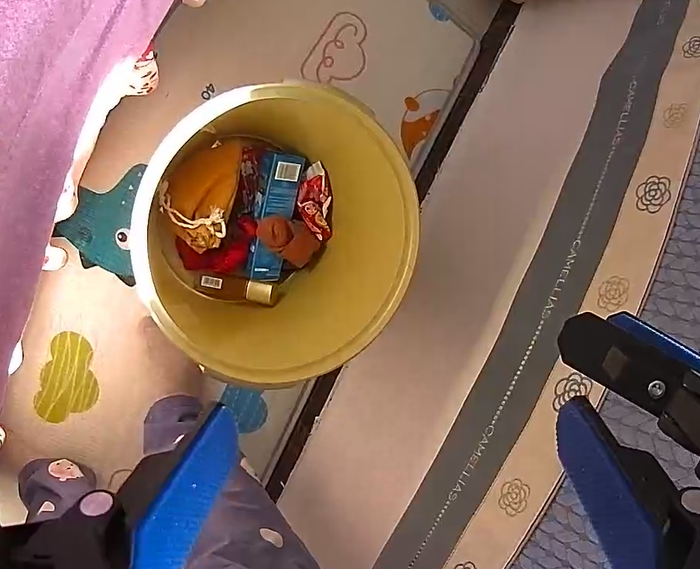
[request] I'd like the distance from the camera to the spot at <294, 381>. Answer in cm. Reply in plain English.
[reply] The spot at <294, 381> lies at roughly 45.3cm from the camera.
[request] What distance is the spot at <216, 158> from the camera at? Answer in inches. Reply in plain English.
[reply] The range from the camera to the spot at <216, 158> is 21.7in.
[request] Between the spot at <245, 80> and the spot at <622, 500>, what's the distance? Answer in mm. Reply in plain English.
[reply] The direct distance between the spot at <245, 80> and the spot at <622, 500> works out to 677mm.
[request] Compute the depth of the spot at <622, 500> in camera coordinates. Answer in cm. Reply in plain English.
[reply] The z-distance from the camera to the spot at <622, 500> is 7.4cm.
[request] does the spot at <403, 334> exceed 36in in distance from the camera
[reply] no
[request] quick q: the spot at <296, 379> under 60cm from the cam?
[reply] yes
